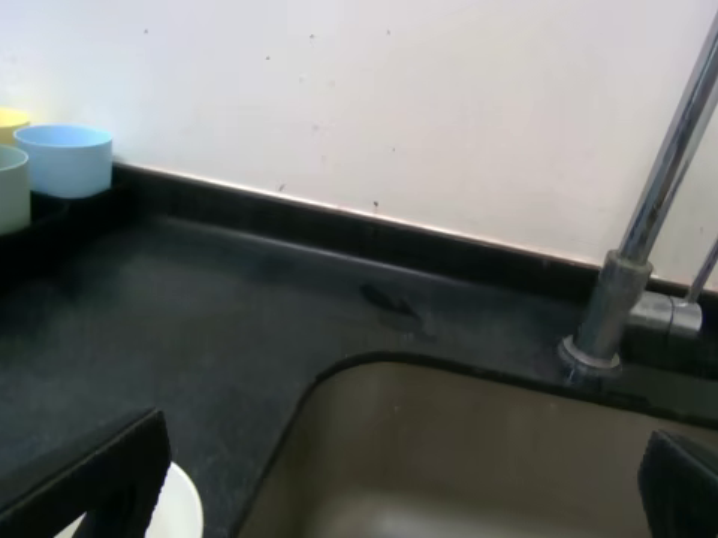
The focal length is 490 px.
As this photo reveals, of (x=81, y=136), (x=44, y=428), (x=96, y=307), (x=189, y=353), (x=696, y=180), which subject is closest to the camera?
(x=44, y=428)

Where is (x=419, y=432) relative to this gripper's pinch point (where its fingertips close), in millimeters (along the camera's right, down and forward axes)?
(32, 76, 232)

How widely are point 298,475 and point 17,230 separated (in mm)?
285

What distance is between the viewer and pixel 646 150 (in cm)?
43.9

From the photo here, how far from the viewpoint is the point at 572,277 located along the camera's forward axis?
477mm

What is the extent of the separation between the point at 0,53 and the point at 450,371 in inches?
21.95

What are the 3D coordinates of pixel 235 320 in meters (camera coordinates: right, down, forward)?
(-0.095, 0.040, 0.391)

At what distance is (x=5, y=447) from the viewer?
0.271 m

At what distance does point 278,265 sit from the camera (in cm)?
48.2

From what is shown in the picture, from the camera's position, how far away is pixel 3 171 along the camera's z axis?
38.5cm

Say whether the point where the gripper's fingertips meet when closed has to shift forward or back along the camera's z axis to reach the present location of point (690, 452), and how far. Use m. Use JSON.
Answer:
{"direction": "back", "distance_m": 0.019}

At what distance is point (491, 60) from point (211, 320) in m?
0.332

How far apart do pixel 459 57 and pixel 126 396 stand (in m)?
0.384

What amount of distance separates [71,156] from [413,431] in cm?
37.5

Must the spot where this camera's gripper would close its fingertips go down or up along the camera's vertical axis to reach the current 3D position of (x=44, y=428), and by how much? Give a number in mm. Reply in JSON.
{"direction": "down", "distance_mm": 52}

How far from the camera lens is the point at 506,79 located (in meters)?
0.443

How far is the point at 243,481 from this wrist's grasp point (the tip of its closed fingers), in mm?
196

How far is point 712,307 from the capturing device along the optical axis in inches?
18.47

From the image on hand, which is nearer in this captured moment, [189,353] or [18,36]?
[189,353]

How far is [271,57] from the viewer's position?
18.92 inches

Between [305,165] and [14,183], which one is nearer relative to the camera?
[14,183]

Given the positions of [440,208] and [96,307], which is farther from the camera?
[440,208]

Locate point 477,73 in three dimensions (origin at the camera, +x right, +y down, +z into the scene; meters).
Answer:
(0.111, -0.181, 0.446)

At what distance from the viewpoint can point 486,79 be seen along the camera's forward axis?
44.7 centimetres

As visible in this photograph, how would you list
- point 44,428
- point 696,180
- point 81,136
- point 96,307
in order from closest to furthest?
point 44,428
point 96,307
point 696,180
point 81,136

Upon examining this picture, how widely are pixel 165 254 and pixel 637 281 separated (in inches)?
16.12

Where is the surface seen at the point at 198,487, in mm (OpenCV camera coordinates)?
(-82, 113, 258)
